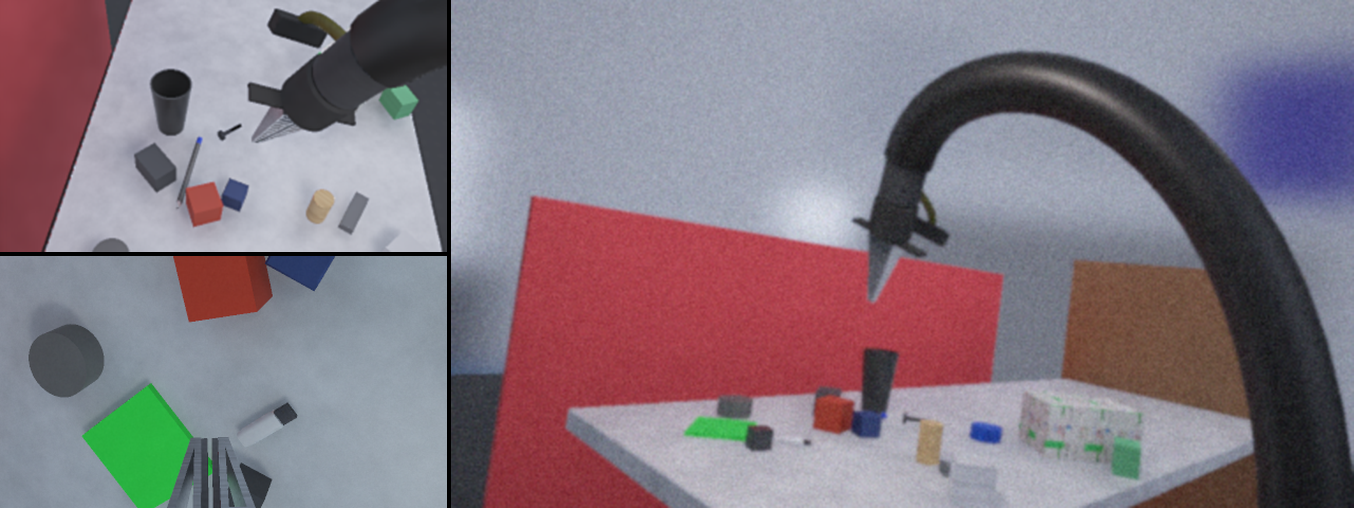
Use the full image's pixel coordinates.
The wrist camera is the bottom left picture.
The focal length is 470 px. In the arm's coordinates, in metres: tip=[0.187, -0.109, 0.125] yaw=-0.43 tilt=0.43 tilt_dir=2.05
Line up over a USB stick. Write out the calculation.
USB stick: at (266, 425)
Where the gripper would land: (311, 292)
Offset right in the image ≈ -0.027 m
Offset up in the image ≈ -0.097 m
Image right, in the arm's axes = (cos(yaw), sin(yaw)) = (cos(-0.43), sin(-0.43)) = (0.909, -0.417)
Image up, in the arm's axes = (-sin(yaw), cos(yaw)) = (0.417, 0.909)
Move = offset right · image right + offset up · image up = -0.027 · (0.909, -0.417) + (-0.097) · (0.417, 0.909) = (-0.065, -0.077) m
Goal = tip + move = (0.187, -0.109) + (-0.065, -0.077) = (0.122, -0.186) m
Length of the move = √((-0.065)² + (-0.077)²) = 0.101 m
Lined up to begin with (within 0.02 m)? 0.101 ≥ 0.02, so no
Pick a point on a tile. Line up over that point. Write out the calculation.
Tile: at (143, 448)
Where the gripper would land: (311, 292)
Offset right in the image ≈ -0.131 m
Offset up in the image ≈ -0.136 m
Image right, in the arm's axes = (cos(yaw), sin(yaw)) = (cos(-0.43), sin(-0.43)) = (0.909, -0.417)
Image up, in the arm's axes = (-sin(yaw), cos(yaw)) = (0.417, 0.909)
Move = offset right · image right + offset up · image up = -0.131 · (0.909, -0.417) + (-0.136) · (0.417, 0.909) = (-0.176, -0.069) m
Goal = tip + move = (0.187, -0.109) + (-0.176, -0.069) = (0.011, -0.178) m
Length of the move = √((-0.176)² + (-0.069)²) = 0.189 m
Lined up to begin with (within 0.02 m)? 0.189 ≥ 0.02, so no
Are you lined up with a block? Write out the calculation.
Block: at (223, 277)
Where the gripper would land: (311, 292)
Offset right in the image ≈ -0.047 m
Offset up in the image ≈ 0.016 m
Image right, in the arm's axes = (cos(yaw), sin(yaw)) = (cos(-0.43), sin(-0.43)) = (0.909, -0.417)
Image up, in the arm's axes = (-sin(yaw), cos(yaw)) = (0.417, 0.909)
Move = offset right · image right + offset up · image up = -0.047 · (0.909, -0.417) + 0.016 · (0.417, 0.909) = (-0.036, 0.034) m
Goal = tip + move = (0.187, -0.109) + (-0.036, 0.034) = (0.151, -0.075) m
Length of the move = √((-0.036)² + 0.034²) = 0.050 m
Lined up (within 0.02 m)? 0.050 ≥ 0.02, so no
